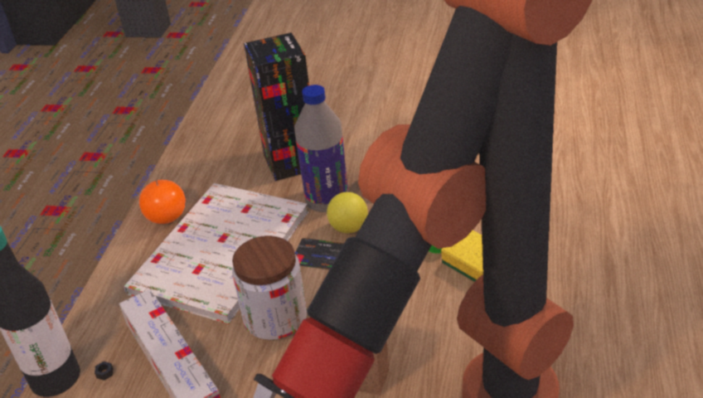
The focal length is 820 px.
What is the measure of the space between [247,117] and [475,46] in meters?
0.856

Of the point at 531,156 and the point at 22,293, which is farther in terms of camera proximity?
the point at 22,293

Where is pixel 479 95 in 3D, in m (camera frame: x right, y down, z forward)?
(0.096, -0.077, 0.614)

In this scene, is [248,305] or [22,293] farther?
[248,305]

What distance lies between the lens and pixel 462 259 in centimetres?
105.7

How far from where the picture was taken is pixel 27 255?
91.77 inches

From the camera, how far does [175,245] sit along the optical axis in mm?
1135

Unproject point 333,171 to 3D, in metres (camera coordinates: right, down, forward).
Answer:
(-0.025, -0.039, 1.149)

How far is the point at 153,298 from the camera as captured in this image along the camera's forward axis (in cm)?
102.6

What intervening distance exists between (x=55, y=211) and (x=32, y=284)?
66.12 inches

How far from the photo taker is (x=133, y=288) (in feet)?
3.528

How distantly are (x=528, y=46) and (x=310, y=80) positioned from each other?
925 mm

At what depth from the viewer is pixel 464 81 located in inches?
23.98

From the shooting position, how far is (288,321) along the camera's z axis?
99.1cm

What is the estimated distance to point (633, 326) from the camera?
980 mm

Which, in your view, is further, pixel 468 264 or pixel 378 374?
pixel 468 264

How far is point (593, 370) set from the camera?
3.068 ft

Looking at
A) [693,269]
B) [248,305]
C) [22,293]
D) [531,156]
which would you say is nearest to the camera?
[531,156]

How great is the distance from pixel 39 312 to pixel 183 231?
290 mm

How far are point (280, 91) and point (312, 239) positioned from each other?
214 mm

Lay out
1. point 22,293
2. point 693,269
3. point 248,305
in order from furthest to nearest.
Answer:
point 693,269 → point 248,305 → point 22,293

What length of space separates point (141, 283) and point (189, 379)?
0.206m

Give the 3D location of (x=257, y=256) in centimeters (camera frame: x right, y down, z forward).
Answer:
(-11.0, 6.8, 96.7)
